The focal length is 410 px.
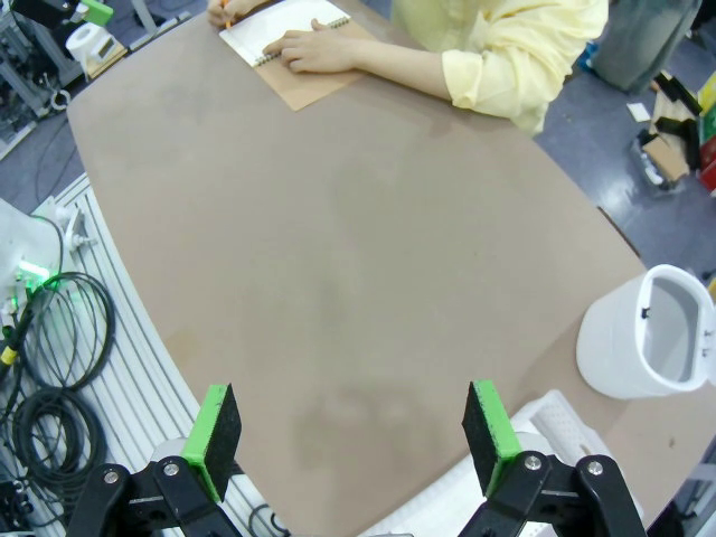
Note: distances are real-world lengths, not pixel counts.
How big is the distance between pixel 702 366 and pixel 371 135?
0.525m

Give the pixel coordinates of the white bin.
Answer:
[648, 336]

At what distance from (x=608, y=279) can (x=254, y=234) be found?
0.486 meters

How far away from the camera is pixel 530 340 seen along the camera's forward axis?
46.9 centimetres

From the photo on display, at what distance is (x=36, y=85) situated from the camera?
1556mm

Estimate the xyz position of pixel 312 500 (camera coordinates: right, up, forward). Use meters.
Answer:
(-0.052, -0.255, 0.418)

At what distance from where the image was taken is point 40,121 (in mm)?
1758

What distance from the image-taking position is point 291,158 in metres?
0.552

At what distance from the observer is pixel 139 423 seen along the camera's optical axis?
577 millimetres

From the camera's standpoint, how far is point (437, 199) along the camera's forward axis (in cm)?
52.7

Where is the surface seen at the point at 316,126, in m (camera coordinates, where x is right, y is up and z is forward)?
(-0.062, 0.223, 0.568)

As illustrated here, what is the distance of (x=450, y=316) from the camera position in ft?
1.578

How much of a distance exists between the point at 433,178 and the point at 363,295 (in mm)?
191

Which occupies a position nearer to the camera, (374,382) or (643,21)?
(374,382)

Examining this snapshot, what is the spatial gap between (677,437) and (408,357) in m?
0.422

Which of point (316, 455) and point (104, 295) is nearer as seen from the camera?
point (316, 455)

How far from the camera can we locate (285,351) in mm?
471

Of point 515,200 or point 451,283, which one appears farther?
point 515,200
